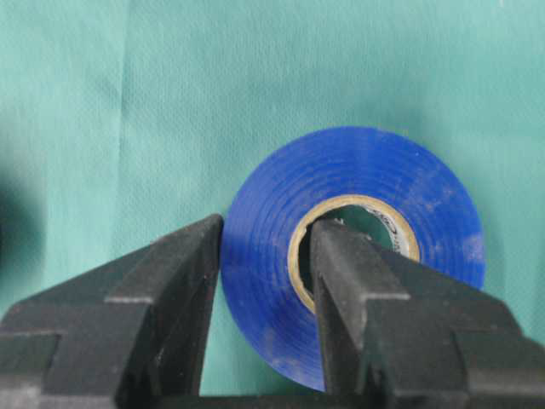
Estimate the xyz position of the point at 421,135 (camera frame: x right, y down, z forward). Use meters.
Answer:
(0.046, -0.023, 0.167)

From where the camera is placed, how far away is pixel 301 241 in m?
0.15

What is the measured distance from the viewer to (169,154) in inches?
6.52

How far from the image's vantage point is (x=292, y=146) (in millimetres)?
144

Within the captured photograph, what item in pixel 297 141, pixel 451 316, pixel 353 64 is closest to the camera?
pixel 451 316

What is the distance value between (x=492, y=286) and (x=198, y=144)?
101 mm

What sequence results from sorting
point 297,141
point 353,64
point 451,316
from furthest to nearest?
point 353,64 → point 297,141 → point 451,316

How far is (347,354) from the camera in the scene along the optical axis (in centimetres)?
11.9

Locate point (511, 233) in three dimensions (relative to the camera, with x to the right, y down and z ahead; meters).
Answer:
(0.075, 0.007, 0.171)

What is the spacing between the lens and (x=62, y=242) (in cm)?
16.7

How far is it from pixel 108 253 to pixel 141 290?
7.6cm

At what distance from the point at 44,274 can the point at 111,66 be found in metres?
0.07

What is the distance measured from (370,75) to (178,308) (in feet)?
0.31

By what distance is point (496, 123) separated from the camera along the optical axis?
16.8 centimetres

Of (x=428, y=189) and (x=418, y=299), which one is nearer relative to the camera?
(x=418, y=299)

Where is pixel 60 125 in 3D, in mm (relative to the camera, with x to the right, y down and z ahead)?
(-62, -25, 164)

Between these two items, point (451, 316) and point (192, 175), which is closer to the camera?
point (451, 316)

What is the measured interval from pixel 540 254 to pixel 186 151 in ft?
0.37

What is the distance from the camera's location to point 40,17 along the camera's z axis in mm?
161

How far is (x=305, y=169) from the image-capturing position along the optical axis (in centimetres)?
14.3

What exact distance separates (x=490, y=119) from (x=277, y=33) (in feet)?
0.23

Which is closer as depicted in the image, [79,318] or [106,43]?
[79,318]

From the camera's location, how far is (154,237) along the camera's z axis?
0.550 ft
